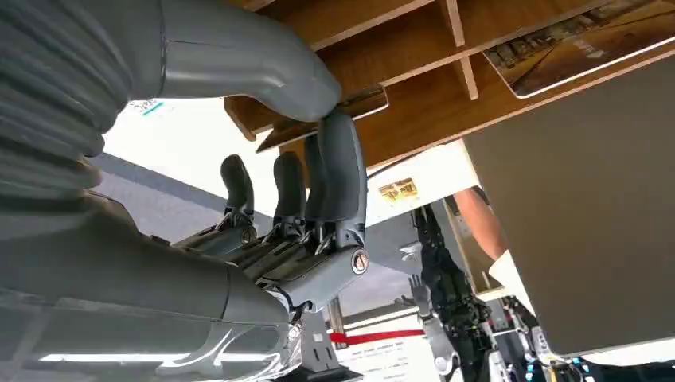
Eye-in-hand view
Question: What depth does the camera see the spot at (232, 138) at?
Answer: 0.355 m.

Question: So how far away from us is the spot at (587, 168) in this picture?
Answer: 0.262 m.

Question: What distance separates the spot at (384, 180) from the camera?
Answer: 0.507 m.

Question: Tell me the distance from the viewpoint to the spot at (501, 187).
Answer: 0.292 m.

Question: is the spot at (493, 289) more distant from the lens than the spot at (561, 236)
Answer yes or no.
Answer: Yes.

Question: Please report the distance between the lens and the spot at (615, 138).
Answer: 0.262 m.

Question: Estimate the real-world distance between the spot at (615, 138) and the spot at (501, 187).
Answer: 0.088 m.

